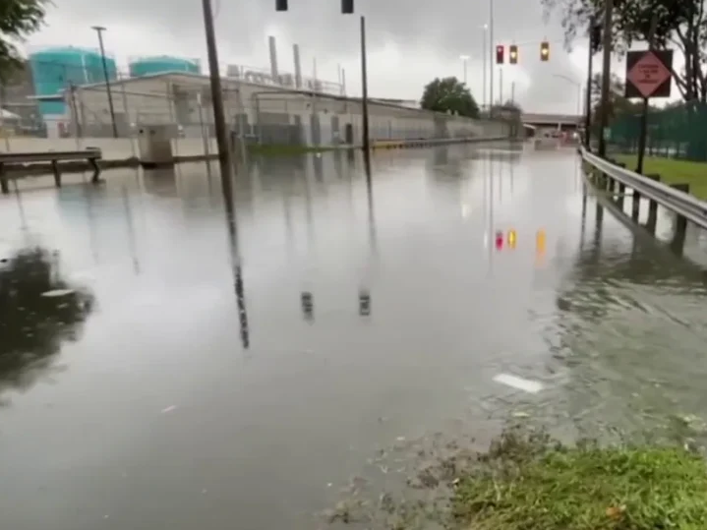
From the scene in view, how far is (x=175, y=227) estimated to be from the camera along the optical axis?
9370mm

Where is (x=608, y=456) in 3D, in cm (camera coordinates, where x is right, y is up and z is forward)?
(111, -84, 257)

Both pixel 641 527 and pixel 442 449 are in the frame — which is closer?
pixel 641 527

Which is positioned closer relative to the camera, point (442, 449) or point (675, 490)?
point (675, 490)

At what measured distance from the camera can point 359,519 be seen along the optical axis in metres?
2.35

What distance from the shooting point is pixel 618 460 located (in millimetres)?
2529

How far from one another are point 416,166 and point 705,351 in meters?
20.7

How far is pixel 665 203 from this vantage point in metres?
8.17

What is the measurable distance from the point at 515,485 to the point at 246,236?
6.52 metres

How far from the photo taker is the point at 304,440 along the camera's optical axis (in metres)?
2.97

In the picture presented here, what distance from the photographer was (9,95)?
21337 millimetres

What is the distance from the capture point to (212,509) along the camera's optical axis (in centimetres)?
249

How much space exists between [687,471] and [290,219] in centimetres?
809

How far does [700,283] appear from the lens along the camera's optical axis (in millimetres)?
5493

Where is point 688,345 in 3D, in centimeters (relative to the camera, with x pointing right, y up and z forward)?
(226, -54, 392)

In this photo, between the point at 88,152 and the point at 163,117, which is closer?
the point at 88,152

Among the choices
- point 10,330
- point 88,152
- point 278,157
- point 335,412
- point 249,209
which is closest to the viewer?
point 335,412

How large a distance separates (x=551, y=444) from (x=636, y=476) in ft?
1.41

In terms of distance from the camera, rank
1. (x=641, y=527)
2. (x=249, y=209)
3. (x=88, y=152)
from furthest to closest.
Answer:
1. (x=88, y=152)
2. (x=249, y=209)
3. (x=641, y=527)

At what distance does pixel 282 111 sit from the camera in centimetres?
4432

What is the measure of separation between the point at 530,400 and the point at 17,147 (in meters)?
22.3

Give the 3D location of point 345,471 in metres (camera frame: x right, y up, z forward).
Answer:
(-0.03, -0.90, 2.68)

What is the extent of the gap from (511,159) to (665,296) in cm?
2519
